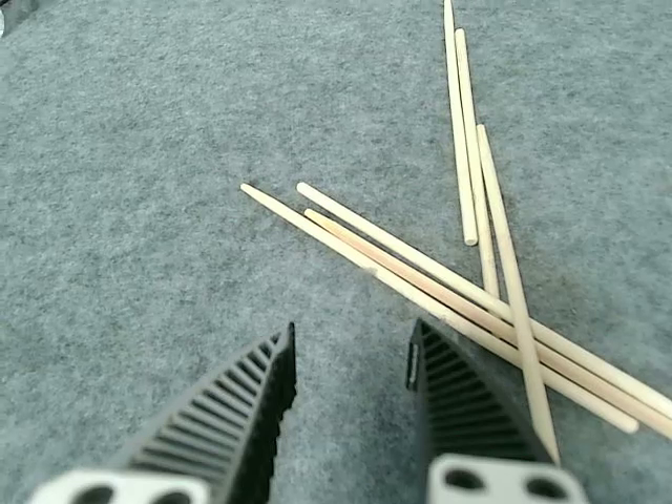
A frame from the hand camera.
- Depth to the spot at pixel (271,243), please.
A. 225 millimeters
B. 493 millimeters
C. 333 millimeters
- A. 225 millimeters
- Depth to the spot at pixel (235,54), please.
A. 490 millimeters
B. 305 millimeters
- B. 305 millimeters
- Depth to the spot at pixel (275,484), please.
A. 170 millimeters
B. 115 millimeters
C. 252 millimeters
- A. 170 millimeters
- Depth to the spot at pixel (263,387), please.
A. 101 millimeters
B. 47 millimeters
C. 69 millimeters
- A. 101 millimeters
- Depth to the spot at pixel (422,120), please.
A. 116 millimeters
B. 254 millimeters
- B. 254 millimeters
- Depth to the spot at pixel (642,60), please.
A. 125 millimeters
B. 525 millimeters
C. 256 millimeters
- C. 256 millimeters
